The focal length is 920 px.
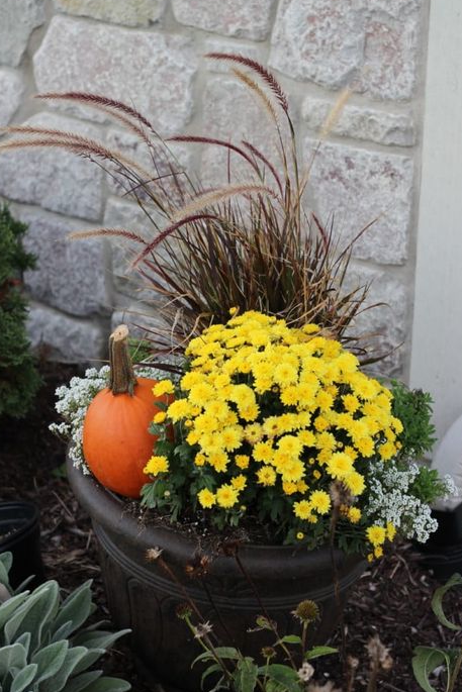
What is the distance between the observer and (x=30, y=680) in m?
1.79

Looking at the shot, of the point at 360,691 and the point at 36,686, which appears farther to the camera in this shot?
the point at 360,691

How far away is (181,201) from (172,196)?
0.30m

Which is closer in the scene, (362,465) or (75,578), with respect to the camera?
(362,465)

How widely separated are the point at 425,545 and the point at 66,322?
1492 millimetres

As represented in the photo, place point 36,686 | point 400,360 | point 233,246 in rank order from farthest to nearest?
point 400,360 > point 233,246 > point 36,686

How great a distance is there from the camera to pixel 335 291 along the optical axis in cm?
245

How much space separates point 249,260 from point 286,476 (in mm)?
659

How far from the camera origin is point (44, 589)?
1941mm

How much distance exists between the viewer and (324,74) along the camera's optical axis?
8.32 feet

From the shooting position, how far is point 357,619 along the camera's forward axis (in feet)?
8.39

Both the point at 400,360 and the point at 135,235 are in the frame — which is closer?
the point at 135,235

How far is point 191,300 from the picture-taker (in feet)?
7.86

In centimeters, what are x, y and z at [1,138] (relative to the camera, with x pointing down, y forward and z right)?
(-74, 331, -82)

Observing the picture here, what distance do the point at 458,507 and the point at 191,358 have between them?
1007 millimetres

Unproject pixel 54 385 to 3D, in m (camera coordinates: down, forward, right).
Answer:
(0.14, 3.31, -0.64)

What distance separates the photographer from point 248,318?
209 centimetres

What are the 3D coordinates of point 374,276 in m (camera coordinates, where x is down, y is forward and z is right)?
(-0.20, 2.68, 0.42)

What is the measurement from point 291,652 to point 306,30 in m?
1.62

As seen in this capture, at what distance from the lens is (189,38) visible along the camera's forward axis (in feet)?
9.06

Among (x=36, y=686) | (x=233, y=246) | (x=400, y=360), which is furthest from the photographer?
(x=400, y=360)

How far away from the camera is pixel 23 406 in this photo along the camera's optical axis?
2.97 m

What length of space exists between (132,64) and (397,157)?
92 centimetres
